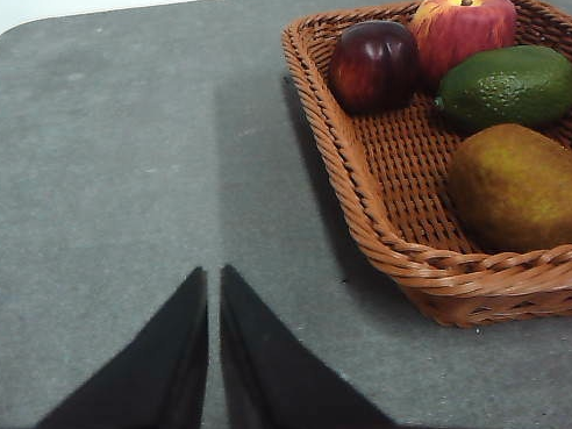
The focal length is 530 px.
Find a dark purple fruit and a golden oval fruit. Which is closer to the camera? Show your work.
Dark purple fruit: pixel (373, 66), depth ≈ 35.5 cm
Golden oval fruit: pixel (515, 188), depth ≈ 24.2 cm
Comparison: 24.2 < 35.5
Closer to the camera: golden oval fruit
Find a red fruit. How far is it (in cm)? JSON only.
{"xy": [464, 30], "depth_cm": 35.2}
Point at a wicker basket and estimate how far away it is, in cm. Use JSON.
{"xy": [381, 224], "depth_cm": 21.1}
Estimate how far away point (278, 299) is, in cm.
26.7
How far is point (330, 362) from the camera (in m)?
0.23
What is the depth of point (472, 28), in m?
0.35
